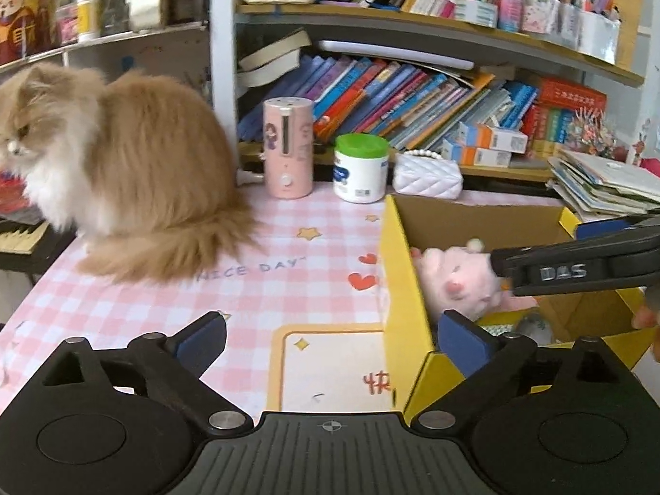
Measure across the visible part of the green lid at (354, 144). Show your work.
Real size ≈ 8.8 cm
Edge pixels: (335, 143), (388, 147)
Size in the image = sqrt((388 - 335)^2 + (147 - 143)^2) = 53 px
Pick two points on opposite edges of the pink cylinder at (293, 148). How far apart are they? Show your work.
Real size ≈ 8.2 cm
Edge pixels: (263, 148), (312, 148)
Size in the image = 312 - 263 = 49 px
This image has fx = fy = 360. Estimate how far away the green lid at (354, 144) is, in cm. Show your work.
Depth = focal length * real size / size in the image = 360 * 8.8 / 53 = 59.8 cm
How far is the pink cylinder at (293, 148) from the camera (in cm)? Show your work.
Depth = focal length * real size / size in the image = 360 * 8.2 / 49 = 60.2 cm
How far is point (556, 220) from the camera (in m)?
0.398
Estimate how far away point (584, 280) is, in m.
0.148
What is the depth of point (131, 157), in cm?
39.3
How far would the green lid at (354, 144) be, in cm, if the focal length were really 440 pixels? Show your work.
Depth = focal length * real size / size in the image = 440 * 8.8 / 53 = 73.1 cm
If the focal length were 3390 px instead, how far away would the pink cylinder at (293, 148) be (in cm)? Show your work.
Depth = focal length * real size / size in the image = 3390 * 8.2 / 49 = 567.3 cm
